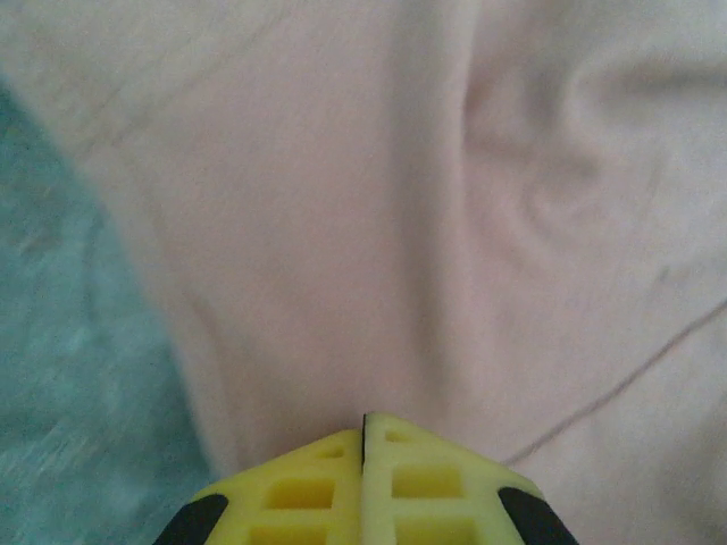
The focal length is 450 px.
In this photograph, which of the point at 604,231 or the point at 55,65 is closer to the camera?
the point at 55,65

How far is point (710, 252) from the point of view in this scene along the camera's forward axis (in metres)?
0.11

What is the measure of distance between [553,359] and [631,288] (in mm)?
26

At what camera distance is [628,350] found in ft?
0.35

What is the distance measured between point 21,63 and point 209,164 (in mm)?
37

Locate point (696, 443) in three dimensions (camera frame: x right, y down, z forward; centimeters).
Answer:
(8.8, 4.4, 11.4)

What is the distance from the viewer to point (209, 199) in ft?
0.29

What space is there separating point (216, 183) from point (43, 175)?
0.103 ft

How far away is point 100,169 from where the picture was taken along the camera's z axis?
0.08 meters

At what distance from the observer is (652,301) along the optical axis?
108mm

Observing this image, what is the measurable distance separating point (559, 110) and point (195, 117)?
0.08 metres

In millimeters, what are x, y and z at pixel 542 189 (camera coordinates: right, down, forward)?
(41, -19, 100)

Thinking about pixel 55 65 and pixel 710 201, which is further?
pixel 710 201

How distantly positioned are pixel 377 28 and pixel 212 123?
3.8cm

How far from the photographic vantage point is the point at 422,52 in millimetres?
92

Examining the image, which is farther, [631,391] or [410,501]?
[631,391]

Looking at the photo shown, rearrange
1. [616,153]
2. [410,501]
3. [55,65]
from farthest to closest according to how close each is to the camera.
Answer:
[616,153], [55,65], [410,501]

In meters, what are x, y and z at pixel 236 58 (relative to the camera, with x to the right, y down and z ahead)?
(-0.024, -0.042, 0.086)

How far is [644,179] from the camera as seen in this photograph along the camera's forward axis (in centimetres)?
10.4

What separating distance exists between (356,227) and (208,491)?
5.5 centimetres

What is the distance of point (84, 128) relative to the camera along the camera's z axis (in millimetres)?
83

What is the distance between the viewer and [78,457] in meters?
0.09

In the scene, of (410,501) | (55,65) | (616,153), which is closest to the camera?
(410,501)
